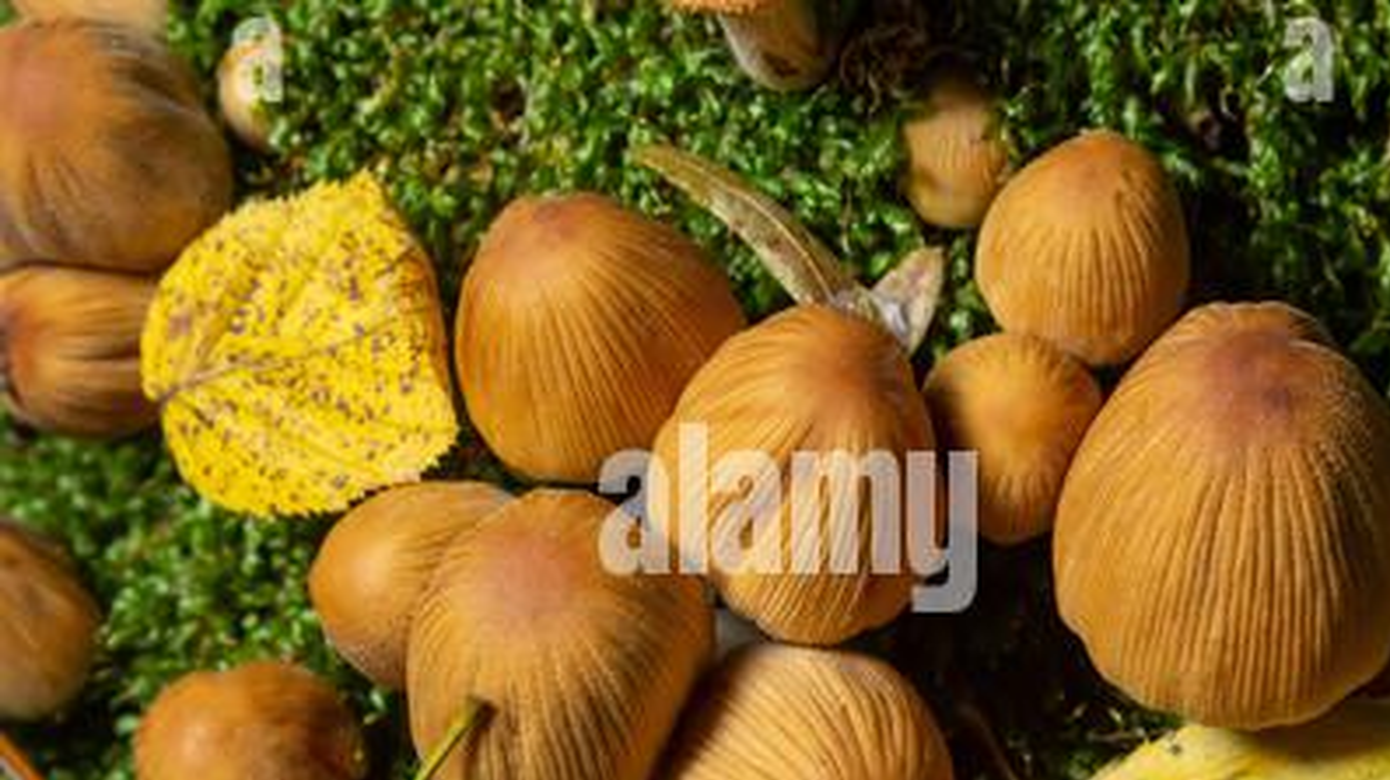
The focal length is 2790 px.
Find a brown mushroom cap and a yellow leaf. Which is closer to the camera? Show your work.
Brown mushroom cap: pixel (1241, 522), depth ≈ 19.3 cm
Yellow leaf: pixel (302, 355), depth ≈ 24.2 cm
Depths: 19.3 < 24.2
Closer to the camera: brown mushroom cap
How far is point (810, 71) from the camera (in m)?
0.236
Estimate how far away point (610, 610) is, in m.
0.199
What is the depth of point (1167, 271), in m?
0.214
